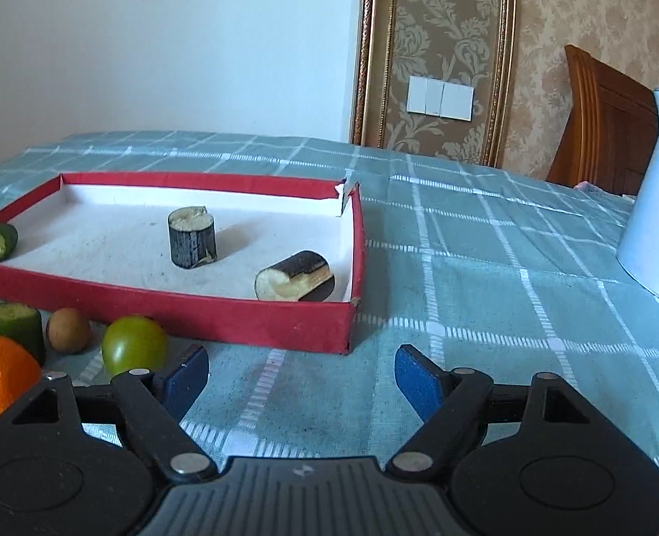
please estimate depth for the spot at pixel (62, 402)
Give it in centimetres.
~6.6 centimetres.
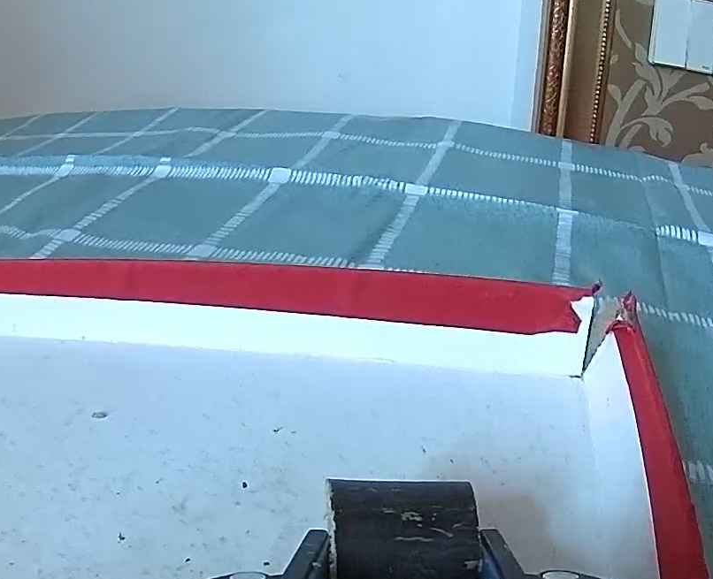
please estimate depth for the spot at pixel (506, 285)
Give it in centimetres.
~23.0 centimetres.
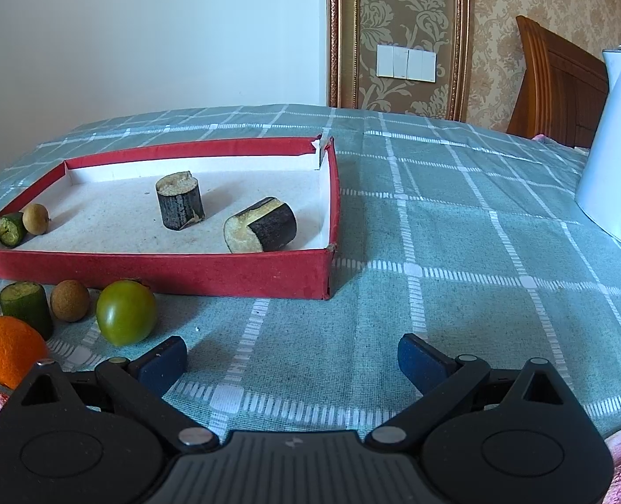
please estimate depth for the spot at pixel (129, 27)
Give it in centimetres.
~65.2 centimetres.
